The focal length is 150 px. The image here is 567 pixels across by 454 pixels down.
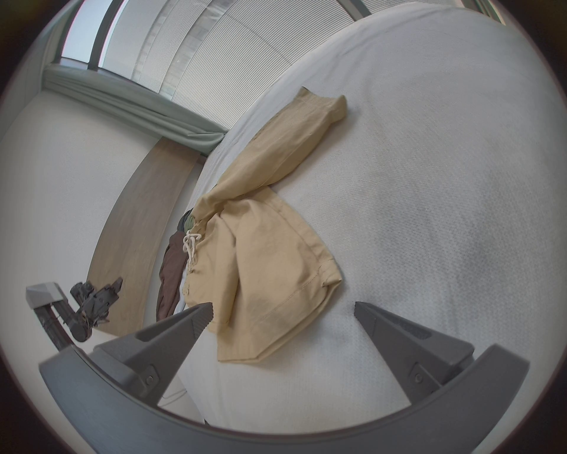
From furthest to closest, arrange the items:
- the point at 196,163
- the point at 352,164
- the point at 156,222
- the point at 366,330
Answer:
1. the point at 196,163
2. the point at 156,222
3. the point at 352,164
4. the point at 366,330

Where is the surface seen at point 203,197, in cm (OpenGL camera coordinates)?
(-15.8, 6.0, -28.5)

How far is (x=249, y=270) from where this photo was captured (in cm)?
13.6

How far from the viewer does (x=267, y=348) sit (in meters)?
0.104

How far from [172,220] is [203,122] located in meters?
0.797

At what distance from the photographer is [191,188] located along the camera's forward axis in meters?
1.101

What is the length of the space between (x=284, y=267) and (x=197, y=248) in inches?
12.15

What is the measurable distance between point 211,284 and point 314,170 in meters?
0.250

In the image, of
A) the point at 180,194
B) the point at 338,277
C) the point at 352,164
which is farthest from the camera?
the point at 180,194

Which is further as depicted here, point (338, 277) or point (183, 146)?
point (183, 146)

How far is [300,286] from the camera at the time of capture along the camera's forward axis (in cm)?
11.1

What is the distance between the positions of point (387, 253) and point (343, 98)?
0.518 ft

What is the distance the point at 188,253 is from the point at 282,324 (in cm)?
34.7

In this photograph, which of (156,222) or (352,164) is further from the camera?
(156,222)

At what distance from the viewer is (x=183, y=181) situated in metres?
1.052

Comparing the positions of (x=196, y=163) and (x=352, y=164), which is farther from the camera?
(x=196, y=163)

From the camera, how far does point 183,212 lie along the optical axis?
1.008 meters

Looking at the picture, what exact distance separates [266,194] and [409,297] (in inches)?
7.16

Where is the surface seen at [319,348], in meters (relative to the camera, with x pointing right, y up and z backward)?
(0.026, -0.085, -0.089)

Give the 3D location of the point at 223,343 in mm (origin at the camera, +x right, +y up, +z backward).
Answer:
(-80, -157, -169)

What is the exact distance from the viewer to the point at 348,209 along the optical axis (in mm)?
113

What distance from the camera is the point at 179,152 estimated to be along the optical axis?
3.548 ft

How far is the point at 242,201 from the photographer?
0.217 m
